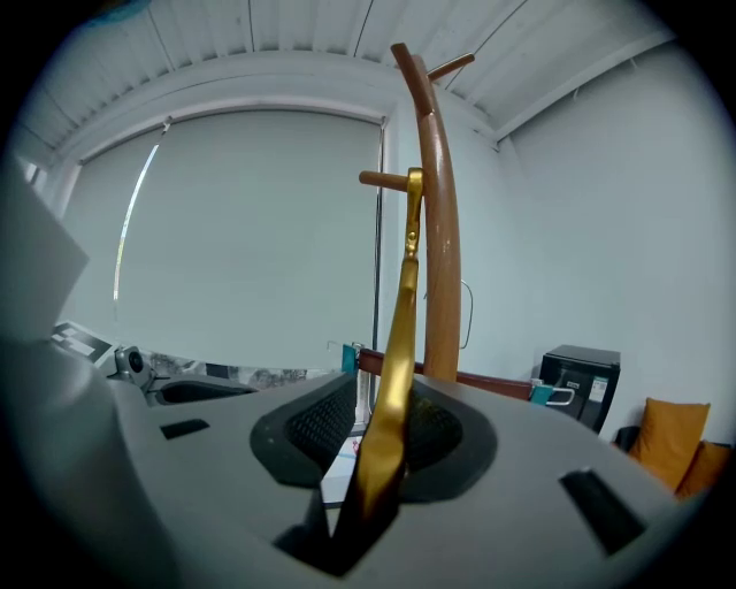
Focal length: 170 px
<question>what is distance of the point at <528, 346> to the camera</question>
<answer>37.5 inches or so.</answer>
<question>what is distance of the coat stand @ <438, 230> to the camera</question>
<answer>6.1 inches or so.</answer>
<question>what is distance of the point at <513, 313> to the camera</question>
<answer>39.5 inches or so.</answer>
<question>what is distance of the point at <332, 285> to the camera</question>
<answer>34.7 inches or so.</answer>
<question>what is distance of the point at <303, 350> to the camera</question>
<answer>32.3 inches or so.</answer>
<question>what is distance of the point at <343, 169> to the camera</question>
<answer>36.1 inches or so.</answer>
